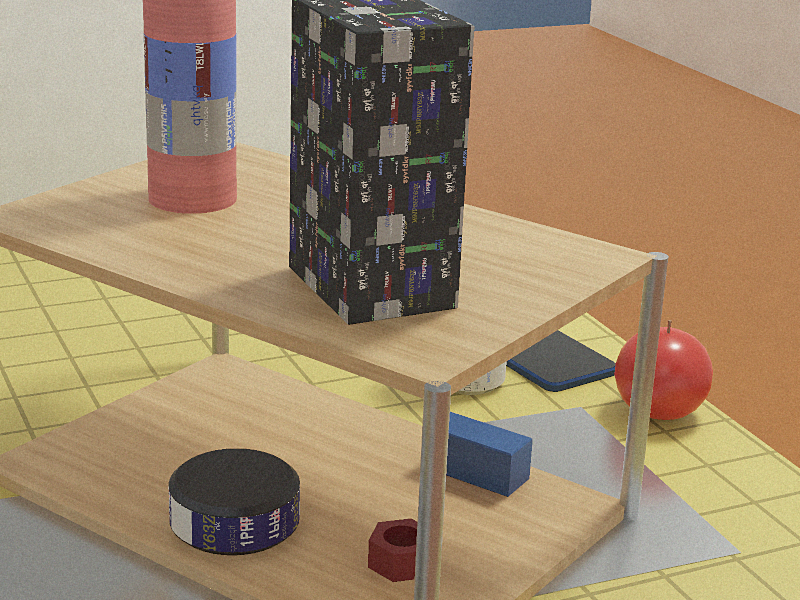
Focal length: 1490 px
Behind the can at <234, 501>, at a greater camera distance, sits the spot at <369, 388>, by 25.7 centimeters.
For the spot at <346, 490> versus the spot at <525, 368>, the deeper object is the spot at <525, 368>.
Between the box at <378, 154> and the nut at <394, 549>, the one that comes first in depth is the box.
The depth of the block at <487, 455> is 102.3 centimeters.
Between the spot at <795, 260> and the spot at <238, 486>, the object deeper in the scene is the spot at <795, 260>.
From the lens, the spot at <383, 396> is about 118.3 centimeters away.
